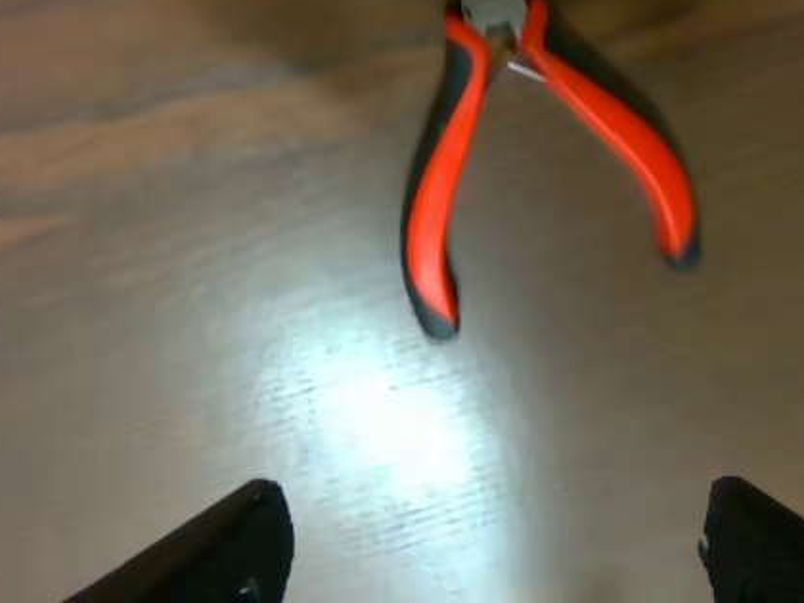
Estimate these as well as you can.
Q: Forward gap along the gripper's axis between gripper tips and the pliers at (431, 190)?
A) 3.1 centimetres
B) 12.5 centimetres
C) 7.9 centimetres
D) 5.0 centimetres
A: C
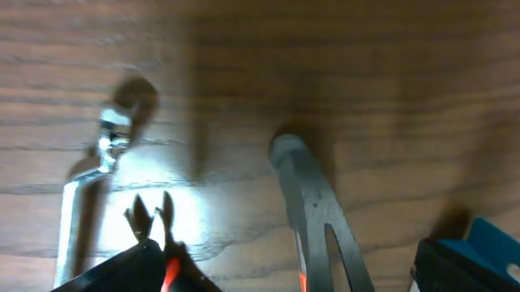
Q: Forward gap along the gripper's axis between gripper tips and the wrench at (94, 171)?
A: 1.4 centimetres
